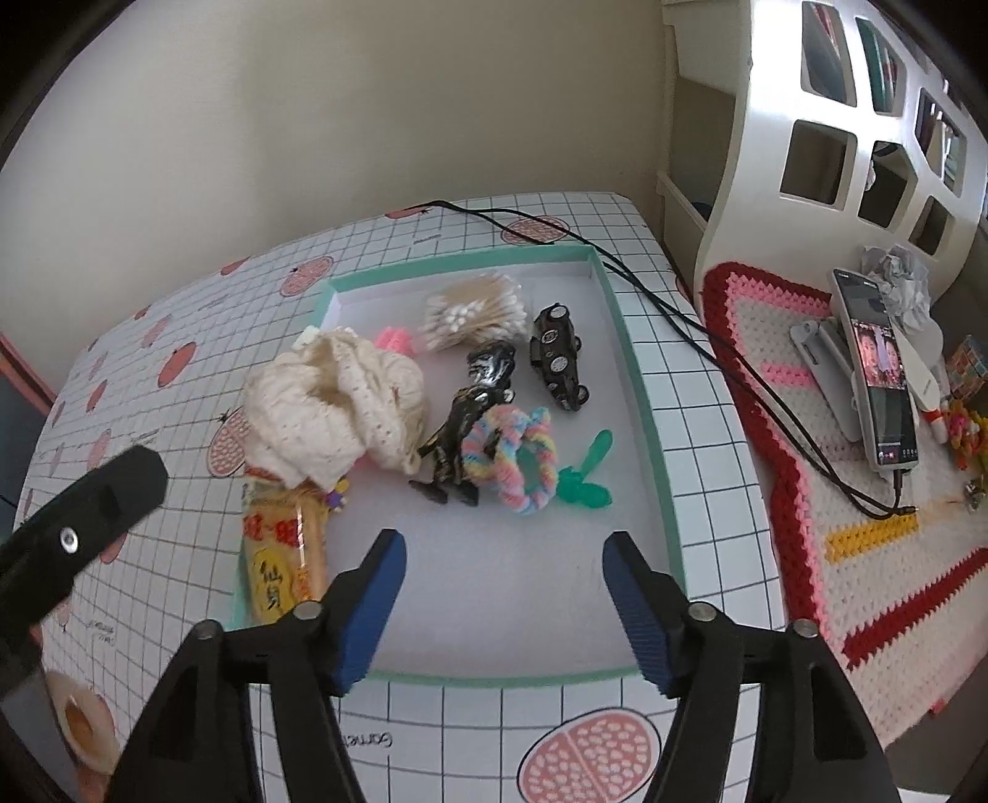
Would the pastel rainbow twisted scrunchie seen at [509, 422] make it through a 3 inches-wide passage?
Yes
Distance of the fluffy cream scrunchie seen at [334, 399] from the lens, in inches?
6.6
